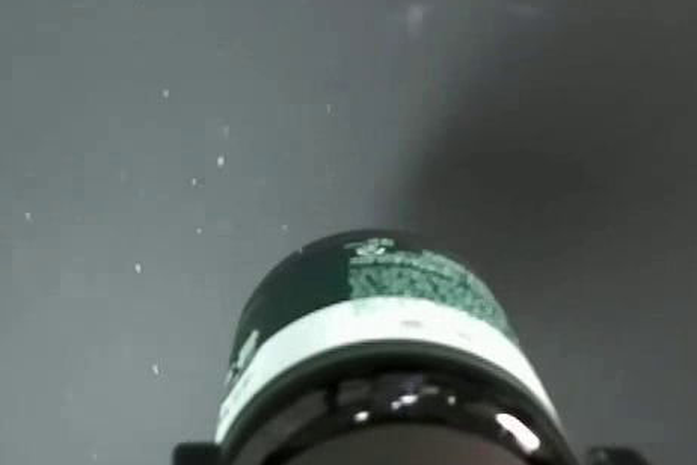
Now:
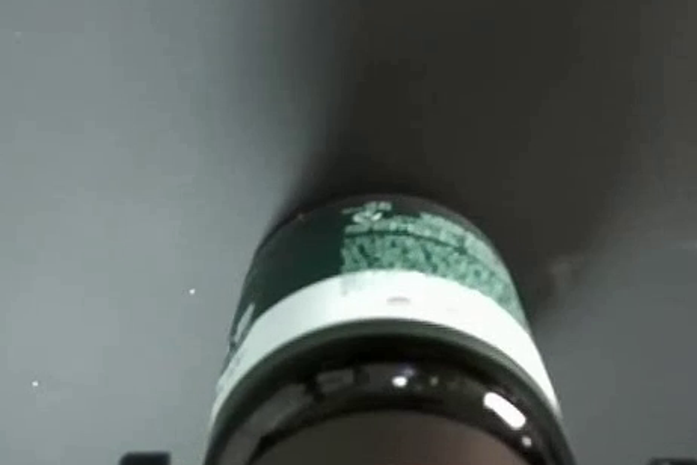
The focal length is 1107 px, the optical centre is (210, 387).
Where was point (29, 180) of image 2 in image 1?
out of view
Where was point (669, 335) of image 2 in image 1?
[495, 89]
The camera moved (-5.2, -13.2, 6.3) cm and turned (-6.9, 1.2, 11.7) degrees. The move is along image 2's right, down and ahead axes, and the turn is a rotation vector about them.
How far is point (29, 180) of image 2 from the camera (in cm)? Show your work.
Same point in image 1: out of view, so can't triangulate
Depth ≈ 25.8 cm
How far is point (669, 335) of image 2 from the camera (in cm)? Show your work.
Same point in image 1: (495, 89)
Lens distortion: small
Corrected for the turn = (495, 89) rotated by (6.9, -1.2, -11.7) degrees = (400, -109)
Parallax in y = -109 - 335 = -444 px
Pixels from centre = -109 - 387 = -496 px
Depth = (focal length × move down - pixels from centre × move ahead) / parallax = (1107 × (-13.2) - (-496) × 6.3) / (-444) = (-14612.4 - (-3124.8)) / (-444) = -11487.6 / (-444) = 25.9 cm
